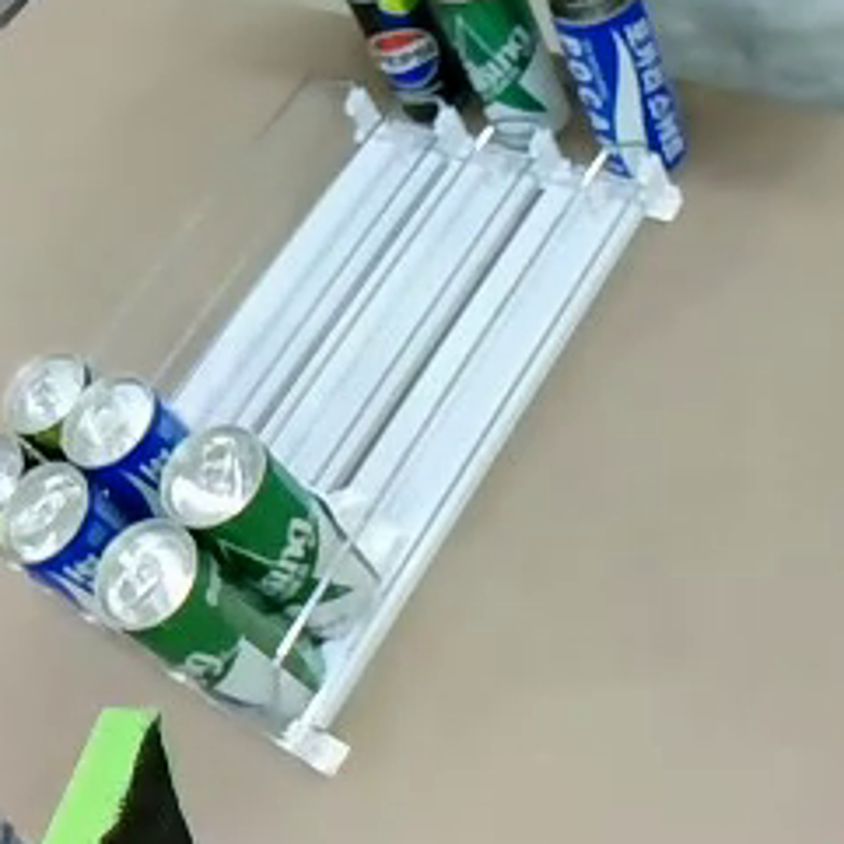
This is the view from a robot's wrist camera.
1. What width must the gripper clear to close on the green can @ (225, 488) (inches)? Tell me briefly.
To fit around the green can @ (225, 488), the fingers should spread 2.0 inches.
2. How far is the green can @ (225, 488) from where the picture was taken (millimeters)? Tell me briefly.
The green can @ (225, 488) is at a depth of 537 millimeters.
